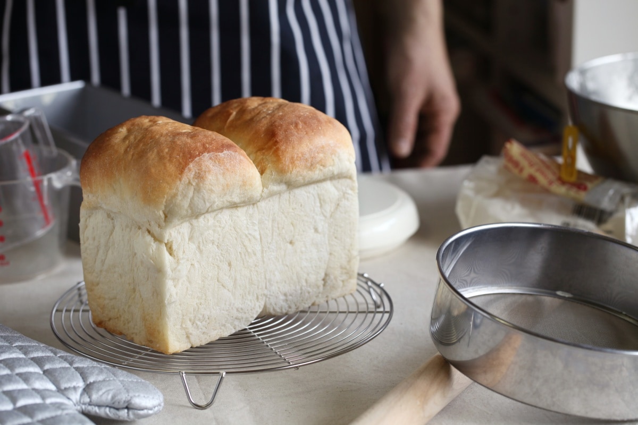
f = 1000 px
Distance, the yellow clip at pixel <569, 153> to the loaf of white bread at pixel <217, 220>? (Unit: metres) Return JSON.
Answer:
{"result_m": 0.353}
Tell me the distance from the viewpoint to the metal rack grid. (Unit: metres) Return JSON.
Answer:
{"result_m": 0.678}
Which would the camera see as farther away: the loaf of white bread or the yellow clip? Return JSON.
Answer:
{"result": "yellow clip"}
